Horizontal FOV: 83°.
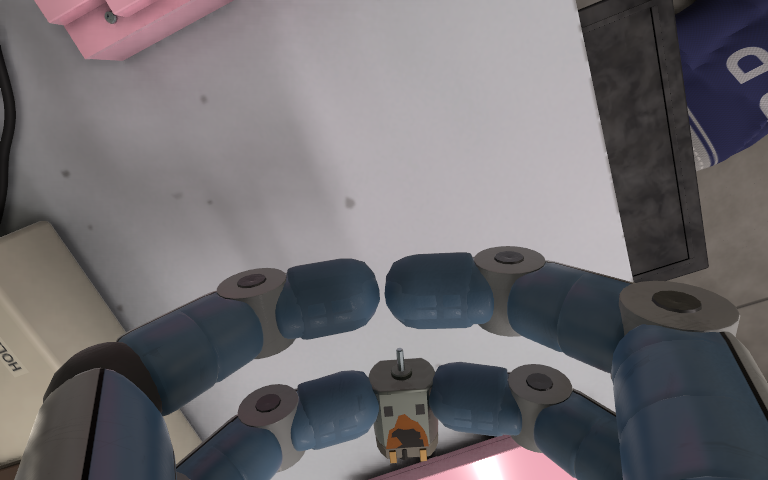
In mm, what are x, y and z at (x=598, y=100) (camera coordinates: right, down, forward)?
(304, -197, 610)

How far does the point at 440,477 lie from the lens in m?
0.255

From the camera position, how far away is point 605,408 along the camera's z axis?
10.4 cm

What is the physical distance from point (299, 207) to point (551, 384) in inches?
5.62

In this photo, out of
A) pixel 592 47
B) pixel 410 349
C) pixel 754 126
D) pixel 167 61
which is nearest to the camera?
pixel 167 61

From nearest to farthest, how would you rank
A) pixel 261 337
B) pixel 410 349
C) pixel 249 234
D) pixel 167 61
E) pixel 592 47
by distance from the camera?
pixel 261 337 → pixel 167 61 → pixel 249 234 → pixel 410 349 → pixel 592 47

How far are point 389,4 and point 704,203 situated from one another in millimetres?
1074

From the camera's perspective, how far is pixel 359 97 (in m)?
0.194

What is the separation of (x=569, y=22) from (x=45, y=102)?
23.6 centimetres

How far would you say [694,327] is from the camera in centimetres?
6.8

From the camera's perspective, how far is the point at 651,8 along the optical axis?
56.5 cm

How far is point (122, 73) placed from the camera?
193 millimetres

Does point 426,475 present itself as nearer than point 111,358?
No

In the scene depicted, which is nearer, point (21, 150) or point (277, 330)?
point (277, 330)

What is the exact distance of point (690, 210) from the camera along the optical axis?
26.16 inches

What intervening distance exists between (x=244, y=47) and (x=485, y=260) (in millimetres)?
150

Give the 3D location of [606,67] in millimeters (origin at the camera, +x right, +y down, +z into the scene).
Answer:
(307, -238, 595)

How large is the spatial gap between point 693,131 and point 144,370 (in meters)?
1.038

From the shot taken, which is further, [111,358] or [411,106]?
[411,106]

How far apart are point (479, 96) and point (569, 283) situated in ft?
0.425

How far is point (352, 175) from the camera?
0.207m

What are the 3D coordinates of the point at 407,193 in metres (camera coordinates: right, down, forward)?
(0.011, -0.023, 0.210)

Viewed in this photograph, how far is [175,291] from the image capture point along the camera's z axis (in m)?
0.231
